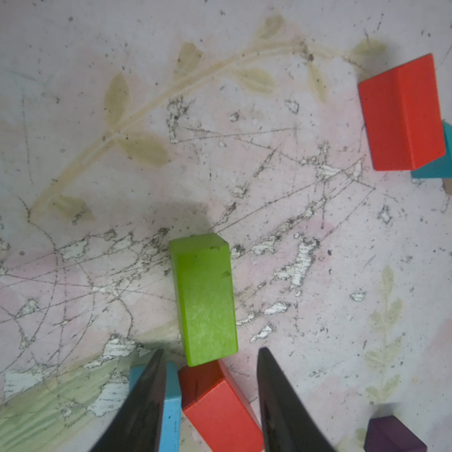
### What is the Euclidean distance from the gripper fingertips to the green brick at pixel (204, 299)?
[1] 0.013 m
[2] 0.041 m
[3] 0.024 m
2

